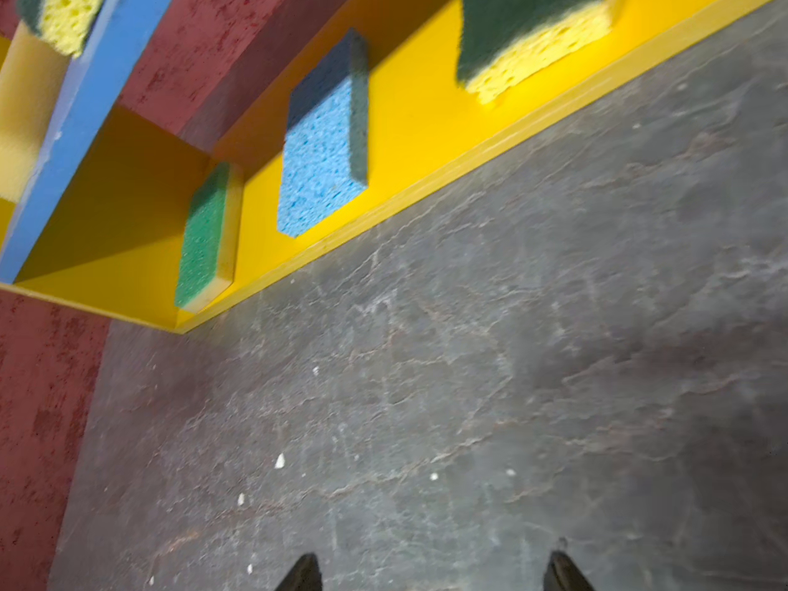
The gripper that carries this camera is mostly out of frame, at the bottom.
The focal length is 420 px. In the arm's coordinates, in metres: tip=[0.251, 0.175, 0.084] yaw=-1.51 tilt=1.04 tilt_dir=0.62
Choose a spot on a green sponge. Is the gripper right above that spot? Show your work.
Green sponge: at (215, 212)
Spot straight below the gripper: (565, 560)
Gap right in the image ≈ -0.263 m
Gap up in the image ≈ 0.235 m
Image right, in the arm's axes = (cos(yaw), sin(yaw)) = (cos(-1.51), sin(-1.51)) = (0.061, -0.998)
Image up, in the arm's axes = (-sin(yaw), cos(yaw)) = (0.998, 0.061)
Move = gap right × image right + gap up × image up = -0.263 × (0.061, -0.998) + 0.235 × (0.998, 0.061) = (0.218, 0.277) m
Goal = tip + move = (0.251, 0.175) + (0.218, 0.277) = (0.469, 0.452) m
Distance to move = √(0.218² + 0.277²) = 0.352 m
Lined up (within 0.02 m)? 0.352 ≥ 0.02, so no
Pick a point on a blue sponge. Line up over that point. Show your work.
Blue sponge: at (327, 111)
Spot straight below the gripper: (565, 560)
Gap right in the image ≈ -0.120 m
Gap up in the image ≈ 0.247 m
Image right, in the arm's axes = (cos(yaw), sin(yaw)) = (cos(-1.51), sin(-1.51)) = (0.061, -0.998)
Image up, in the arm's axes = (-sin(yaw), cos(yaw)) = (0.998, 0.061)
Move = gap right × image right + gap up × image up = -0.120 × (0.061, -0.998) + 0.247 × (0.998, 0.061) = (0.239, 0.135) m
Goal = tip + move = (0.251, 0.175) + (0.239, 0.135) = (0.490, 0.310) m
Distance to move = √(0.239² + 0.135²) = 0.274 m
Already lined up (within 0.02 m)? 0.274 ≥ 0.02, so no
